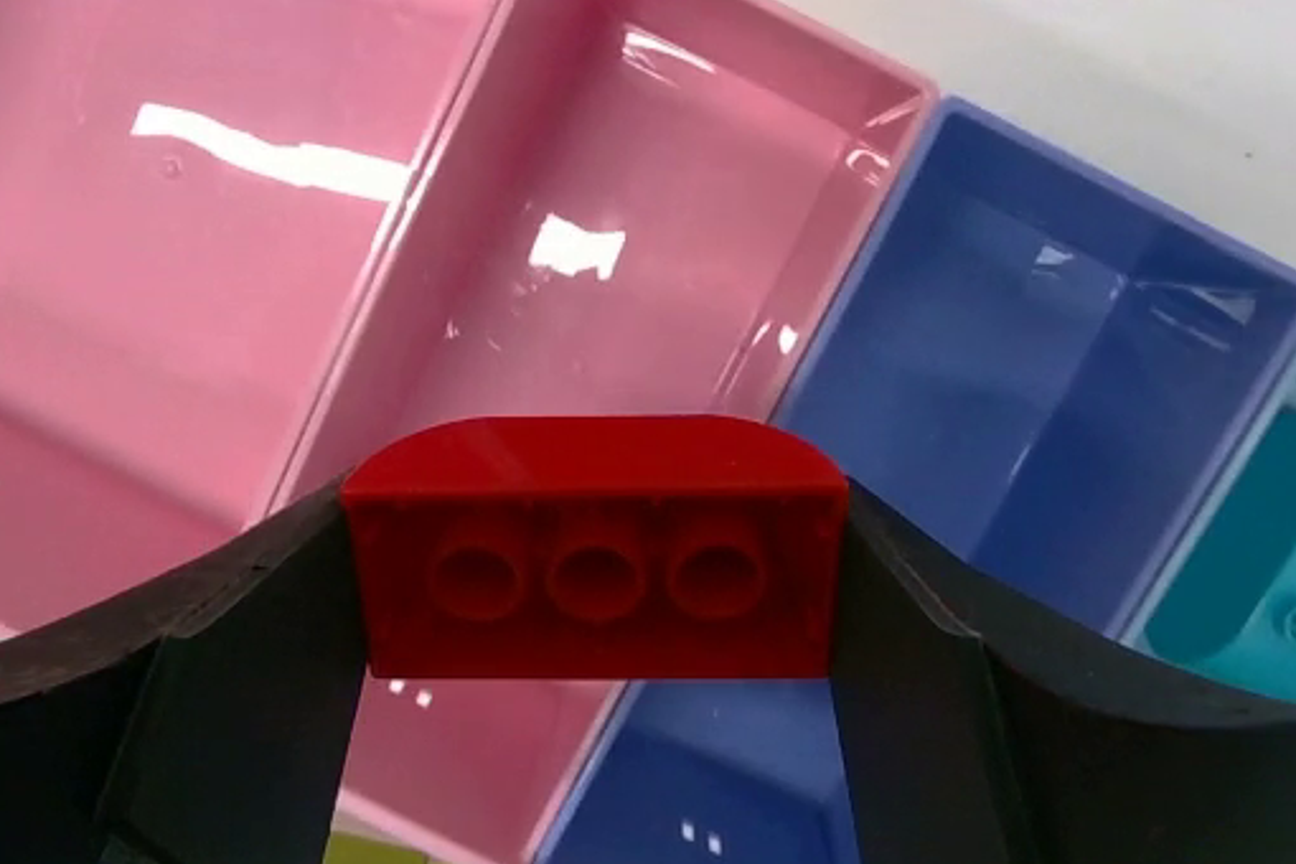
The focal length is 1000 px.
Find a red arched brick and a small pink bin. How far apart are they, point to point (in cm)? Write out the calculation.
Red arched brick: at (595, 583), depth ≈ 12.4 cm
Small pink bin: at (667, 146), depth ≈ 23.8 cm
Offset in the image plane ≈ 8.0 cm
Depth offset = 23.8 − 12.4 = 11.4 cm
Distance = √(offset in the image plane² + depth offset²) = √(8.0² + 11.4²) = 13.9 cm
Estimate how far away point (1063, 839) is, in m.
0.06
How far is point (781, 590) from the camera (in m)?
0.12
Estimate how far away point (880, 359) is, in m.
0.24
